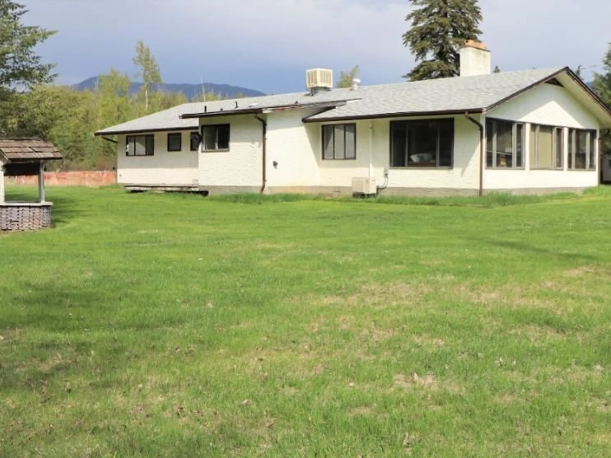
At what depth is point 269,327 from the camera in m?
5.38

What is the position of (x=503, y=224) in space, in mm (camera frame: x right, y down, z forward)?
(3891, -96, 13086)

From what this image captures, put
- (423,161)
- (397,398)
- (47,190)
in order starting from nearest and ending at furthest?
(397,398) → (423,161) → (47,190)

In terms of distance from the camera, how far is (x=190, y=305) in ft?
20.3

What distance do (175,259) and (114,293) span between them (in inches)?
84.5

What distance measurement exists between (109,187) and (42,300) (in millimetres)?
28076

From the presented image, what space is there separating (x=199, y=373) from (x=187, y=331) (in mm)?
999

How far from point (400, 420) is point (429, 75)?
37.7 m

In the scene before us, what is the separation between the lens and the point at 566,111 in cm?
2304

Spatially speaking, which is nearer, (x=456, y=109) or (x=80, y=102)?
(x=456, y=109)

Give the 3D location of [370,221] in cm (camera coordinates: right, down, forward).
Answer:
(135, -16, 1393)

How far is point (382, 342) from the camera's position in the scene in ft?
16.2

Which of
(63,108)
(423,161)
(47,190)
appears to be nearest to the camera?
(63,108)

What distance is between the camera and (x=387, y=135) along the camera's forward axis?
21133 mm

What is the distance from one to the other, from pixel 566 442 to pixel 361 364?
4.88 feet

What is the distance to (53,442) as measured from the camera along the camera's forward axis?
347 centimetres

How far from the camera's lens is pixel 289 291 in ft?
22.0

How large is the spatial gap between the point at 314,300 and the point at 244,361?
1768 mm

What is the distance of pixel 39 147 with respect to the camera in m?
13.5

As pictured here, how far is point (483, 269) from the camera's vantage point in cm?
777

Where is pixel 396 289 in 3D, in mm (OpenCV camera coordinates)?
(911, 600, 6727)

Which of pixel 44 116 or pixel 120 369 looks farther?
pixel 44 116

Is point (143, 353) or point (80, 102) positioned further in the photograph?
point (80, 102)
